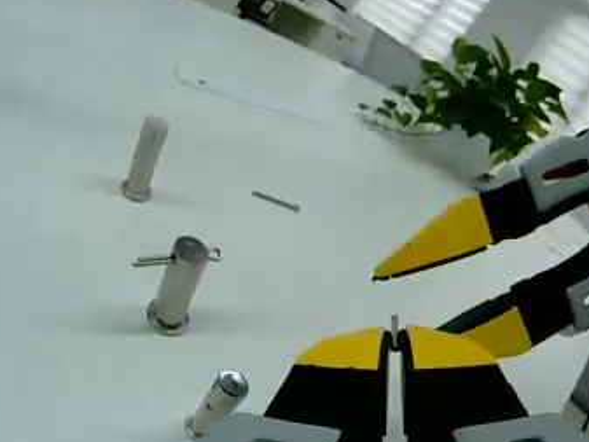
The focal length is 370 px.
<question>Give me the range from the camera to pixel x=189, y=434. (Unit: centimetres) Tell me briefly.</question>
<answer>The depth of pixel x=189, y=434 is 17.0 cm.</answer>
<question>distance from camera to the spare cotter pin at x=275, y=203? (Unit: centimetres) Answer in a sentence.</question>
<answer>The scene depth at the spare cotter pin at x=275, y=203 is 38.0 cm.</answer>
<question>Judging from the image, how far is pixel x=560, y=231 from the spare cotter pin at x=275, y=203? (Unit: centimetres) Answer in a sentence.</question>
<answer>The real-world distance between pixel x=560, y=231 and the spare cotter pin at x=275, y=203 is approximately 115.4 cm.</answer>
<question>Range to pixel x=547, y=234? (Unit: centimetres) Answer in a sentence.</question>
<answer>Relative to the camera, pixel x=547, y=234 sits at a depth of 90.4 cm.</answer>
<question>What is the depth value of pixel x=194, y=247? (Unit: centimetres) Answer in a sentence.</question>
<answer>The estimated depth of pixel x=194, y=247 from the camera is 18.9 cm.</answer>
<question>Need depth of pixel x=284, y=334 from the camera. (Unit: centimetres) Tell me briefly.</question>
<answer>Pixel x=284, y=334 sits 25.7 cm from the camera.</answer>
